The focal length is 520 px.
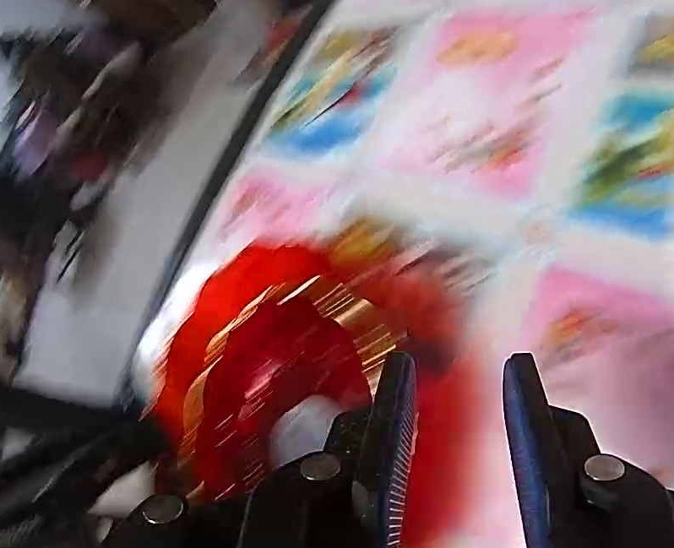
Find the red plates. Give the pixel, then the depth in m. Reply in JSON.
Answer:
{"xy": [276, 350], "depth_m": 0.303}

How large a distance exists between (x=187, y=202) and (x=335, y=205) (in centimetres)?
212.2

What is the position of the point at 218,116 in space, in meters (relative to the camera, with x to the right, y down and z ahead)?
(-0.610, -0.753, 2.448)

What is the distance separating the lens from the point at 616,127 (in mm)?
210

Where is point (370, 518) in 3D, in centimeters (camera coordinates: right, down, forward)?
(0.4, 3.8, 7.5)

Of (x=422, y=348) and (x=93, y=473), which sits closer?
(x=93, y=473)

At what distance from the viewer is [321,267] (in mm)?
262

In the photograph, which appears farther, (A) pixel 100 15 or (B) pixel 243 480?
(A) pixel 100 15

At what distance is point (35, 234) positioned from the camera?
3078 mm

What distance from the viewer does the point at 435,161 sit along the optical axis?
285mm

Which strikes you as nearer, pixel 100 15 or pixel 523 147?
pixel 523 147

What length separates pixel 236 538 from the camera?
0.073 m

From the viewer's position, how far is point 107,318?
2560 mm

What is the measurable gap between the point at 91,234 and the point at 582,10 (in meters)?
3.557

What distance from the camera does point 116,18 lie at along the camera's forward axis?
374.6 centimetres

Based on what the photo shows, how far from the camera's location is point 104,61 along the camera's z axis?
9.638ft

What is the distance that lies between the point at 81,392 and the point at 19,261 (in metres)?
1.117

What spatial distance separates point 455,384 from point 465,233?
0.251 ft
